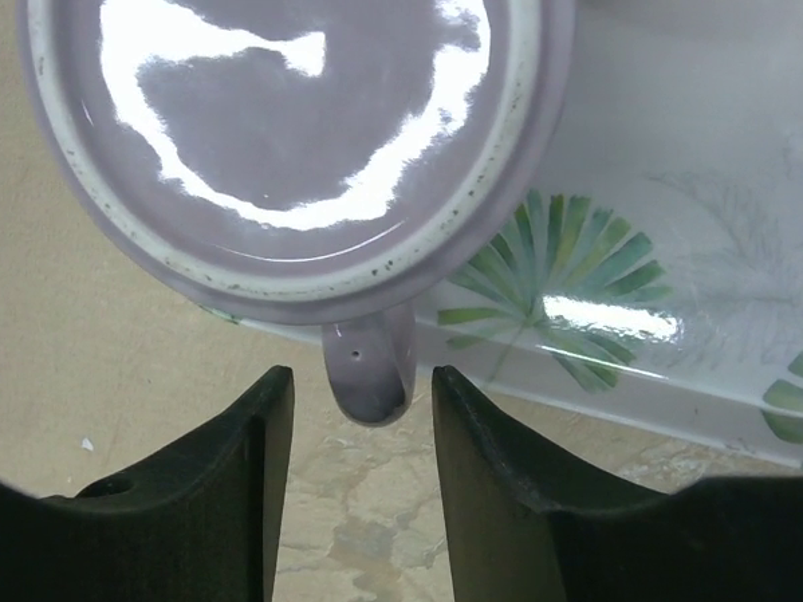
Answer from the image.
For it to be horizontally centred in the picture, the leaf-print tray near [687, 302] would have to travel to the left.
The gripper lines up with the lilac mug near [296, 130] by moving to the left.
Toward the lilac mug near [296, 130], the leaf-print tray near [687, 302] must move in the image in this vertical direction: up.
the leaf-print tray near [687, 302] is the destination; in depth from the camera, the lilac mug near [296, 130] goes farther
